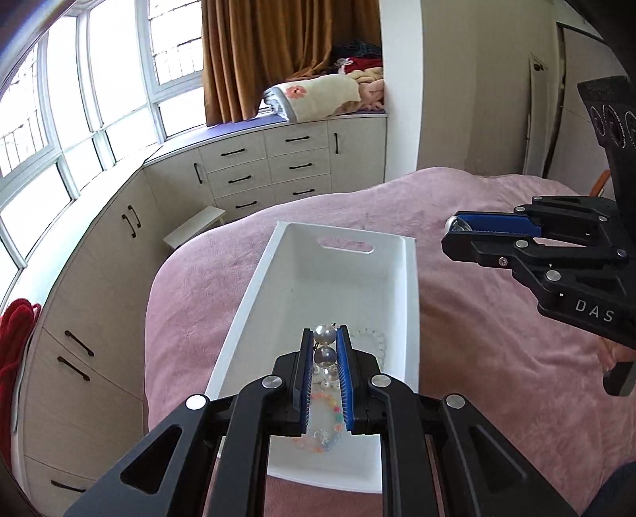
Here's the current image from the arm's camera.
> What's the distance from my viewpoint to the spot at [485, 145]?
The spot at [485, 145] sits about 121.6cm away.
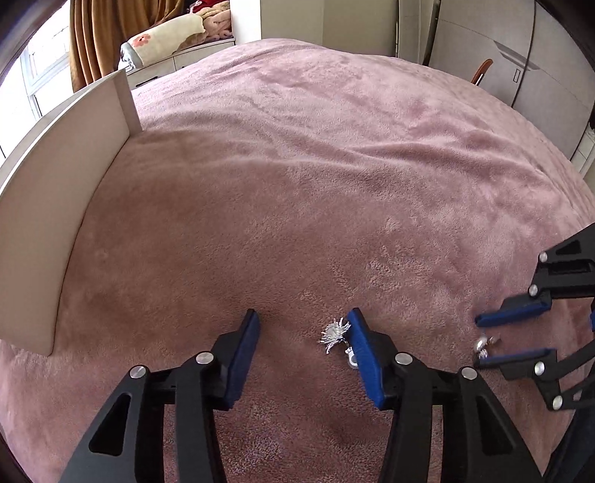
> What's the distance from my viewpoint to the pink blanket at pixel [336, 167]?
The pink blanket at pixel [336, 167] sits about 17.2cm away.
